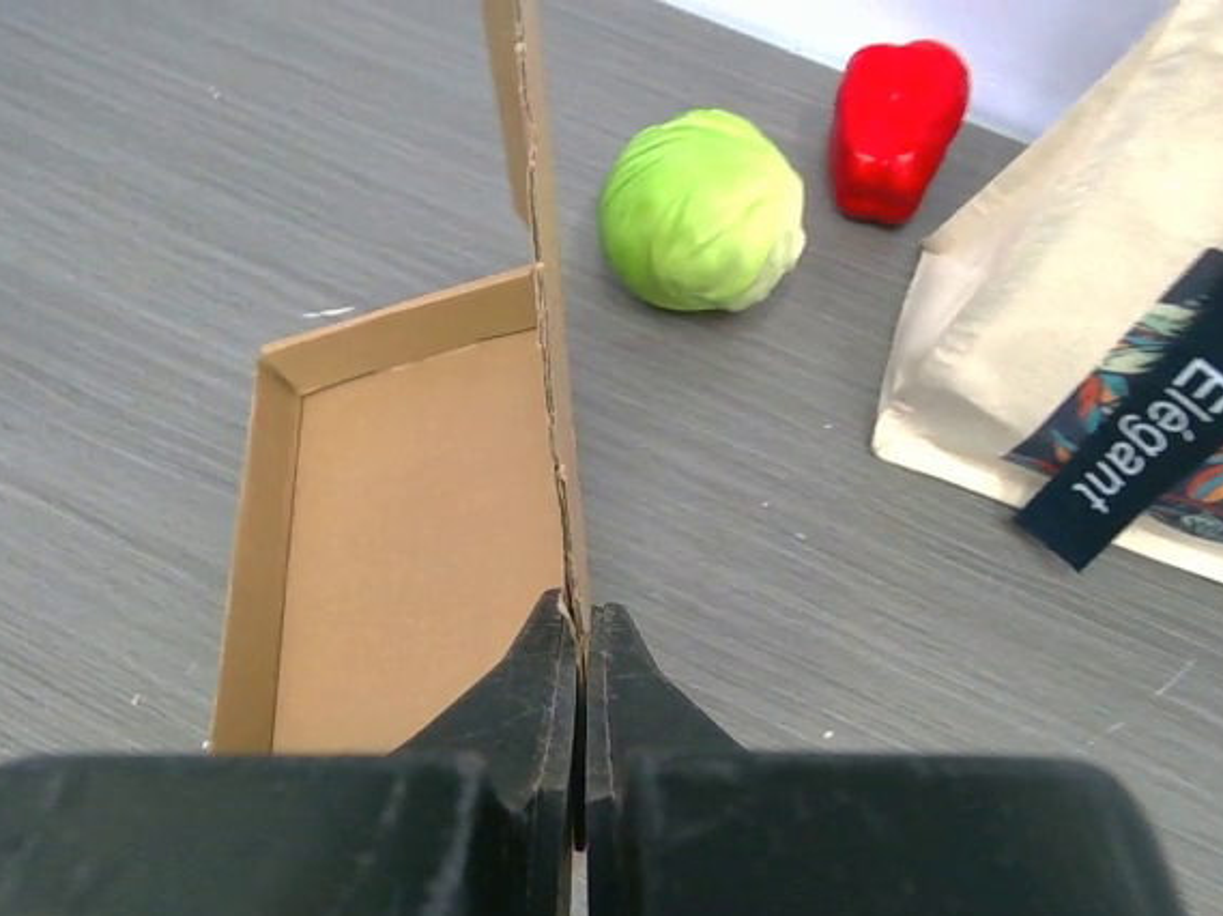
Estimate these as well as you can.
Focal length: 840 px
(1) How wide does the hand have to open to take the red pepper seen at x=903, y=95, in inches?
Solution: 2.4 inches
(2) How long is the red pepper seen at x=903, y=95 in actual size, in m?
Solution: 0.093 meters
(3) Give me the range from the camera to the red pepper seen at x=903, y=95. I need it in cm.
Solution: 44.0 centimeters
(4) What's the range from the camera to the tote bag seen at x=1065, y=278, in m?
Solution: 0.304 meters
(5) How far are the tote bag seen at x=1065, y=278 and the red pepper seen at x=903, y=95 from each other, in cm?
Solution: 19.2 centimeters
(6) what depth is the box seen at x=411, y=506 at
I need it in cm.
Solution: 34.1 centimeters
